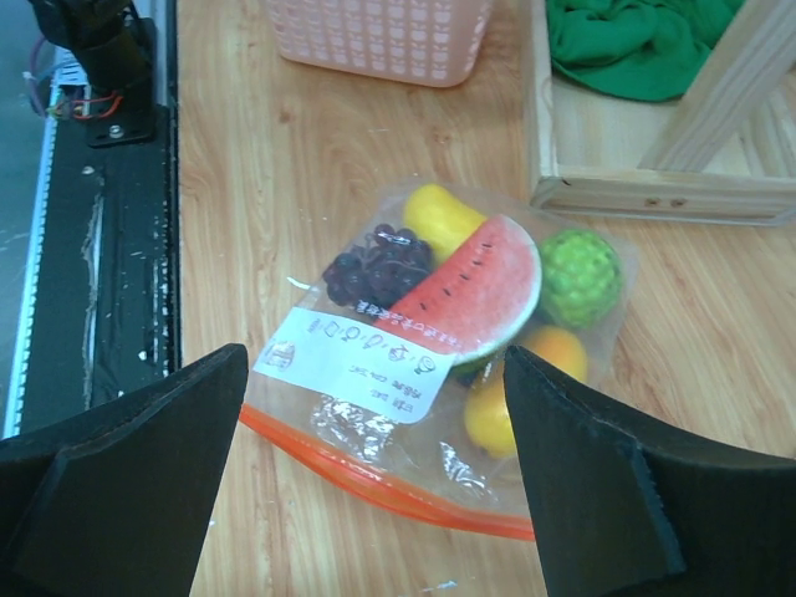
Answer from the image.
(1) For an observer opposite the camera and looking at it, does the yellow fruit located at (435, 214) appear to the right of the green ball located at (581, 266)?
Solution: Yes.
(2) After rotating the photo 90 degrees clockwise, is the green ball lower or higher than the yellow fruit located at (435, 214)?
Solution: Lower.
